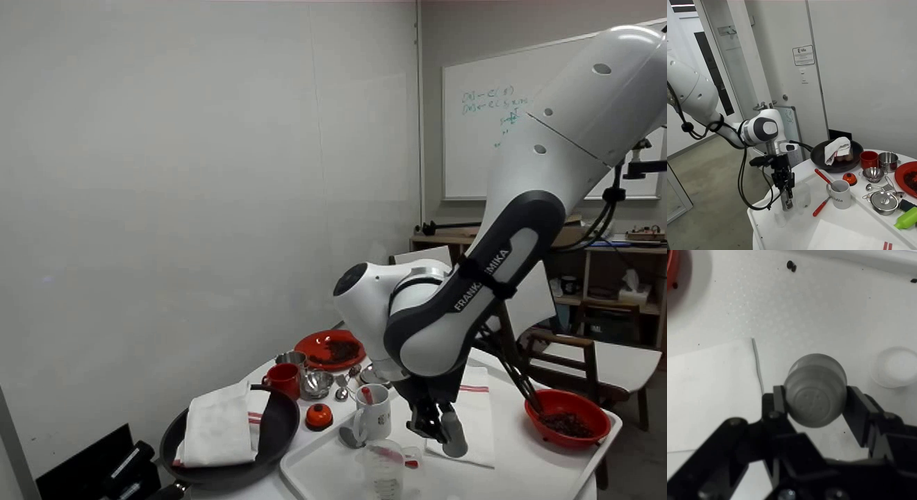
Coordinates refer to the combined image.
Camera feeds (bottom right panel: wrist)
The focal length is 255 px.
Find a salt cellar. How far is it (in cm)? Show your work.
Location: (815, 390)
Endpoints: (785, 394), (846, 386)
Size in the image = √((846 - 785)² + (394 - 386)²) = 62 px
Actual size ≈ 3.9 cm
Depth = focal length × actual size / size in the image = 255 × 3.9 / 62 = 16.0 cm
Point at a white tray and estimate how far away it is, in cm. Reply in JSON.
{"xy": [839, 316], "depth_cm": 31.0}
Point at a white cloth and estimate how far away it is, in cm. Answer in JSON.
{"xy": [673, 399], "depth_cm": 38.7}
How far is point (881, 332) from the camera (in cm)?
29.4
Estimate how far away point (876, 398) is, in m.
0.295
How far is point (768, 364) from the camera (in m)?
0.342
